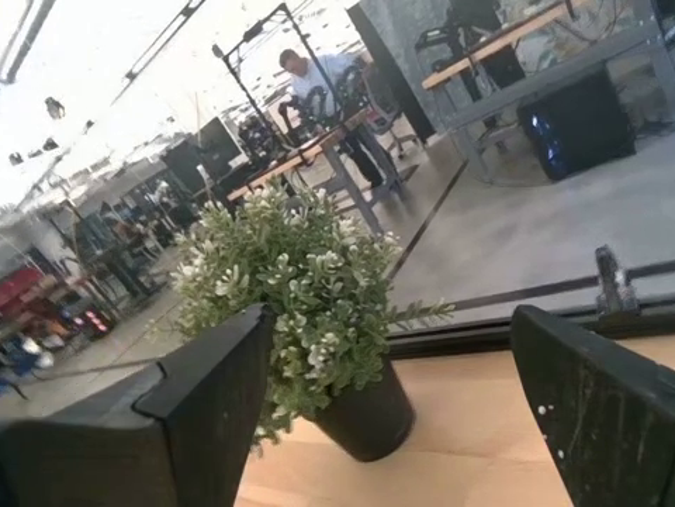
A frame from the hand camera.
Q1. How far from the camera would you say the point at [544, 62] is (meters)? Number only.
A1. 2.09

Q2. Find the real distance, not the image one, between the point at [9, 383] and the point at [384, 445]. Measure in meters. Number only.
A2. 3.97

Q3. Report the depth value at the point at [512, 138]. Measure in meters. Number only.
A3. 2.27

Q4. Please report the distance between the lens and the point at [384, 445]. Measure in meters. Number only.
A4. 0.35

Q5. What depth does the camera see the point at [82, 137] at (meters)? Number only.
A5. 3.32

